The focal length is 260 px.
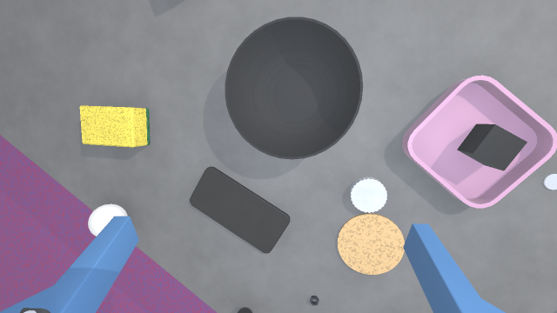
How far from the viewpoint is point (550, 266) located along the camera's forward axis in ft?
1.177

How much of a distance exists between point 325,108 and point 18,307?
353 mm

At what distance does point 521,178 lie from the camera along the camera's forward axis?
1.070 feet

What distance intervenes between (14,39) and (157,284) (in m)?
1.518

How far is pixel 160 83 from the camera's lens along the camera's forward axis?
0.424 meters

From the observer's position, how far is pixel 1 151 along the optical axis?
1664mm

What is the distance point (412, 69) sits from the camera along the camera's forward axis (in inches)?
14.00

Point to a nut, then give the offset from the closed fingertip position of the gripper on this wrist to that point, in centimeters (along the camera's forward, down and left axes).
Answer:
(314, 303), offset (32.5, 20.8, -6.2)

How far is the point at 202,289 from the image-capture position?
18.30 inches

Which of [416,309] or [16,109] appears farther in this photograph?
[16,109]

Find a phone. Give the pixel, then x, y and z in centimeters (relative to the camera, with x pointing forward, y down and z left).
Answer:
[239, 209], at (42.1, 8.6, 6.2)

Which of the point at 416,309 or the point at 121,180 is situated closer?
the point at 416,309

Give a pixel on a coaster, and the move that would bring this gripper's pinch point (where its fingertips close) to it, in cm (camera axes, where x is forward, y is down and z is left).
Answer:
(371, 243), offset (29.4, 10.2, -14.2)

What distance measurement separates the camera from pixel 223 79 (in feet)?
1.328

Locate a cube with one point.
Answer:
(492,145)

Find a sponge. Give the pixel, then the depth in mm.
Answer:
(115, 126), 404 mm

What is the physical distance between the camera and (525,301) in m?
0.371

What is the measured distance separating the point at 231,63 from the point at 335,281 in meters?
0.360

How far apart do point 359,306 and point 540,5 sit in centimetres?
47.2

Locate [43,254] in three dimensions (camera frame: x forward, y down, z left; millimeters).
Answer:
(1721, 640, 1539)

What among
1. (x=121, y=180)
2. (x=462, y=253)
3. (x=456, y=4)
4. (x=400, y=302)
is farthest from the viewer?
(x=121, y=180)

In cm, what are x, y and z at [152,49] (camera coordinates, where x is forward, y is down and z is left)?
(41.8, -17.1, 20.0)

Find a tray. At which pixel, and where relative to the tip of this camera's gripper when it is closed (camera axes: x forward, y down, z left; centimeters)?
(457,126), offset (25.2, -6.9, -24.3)
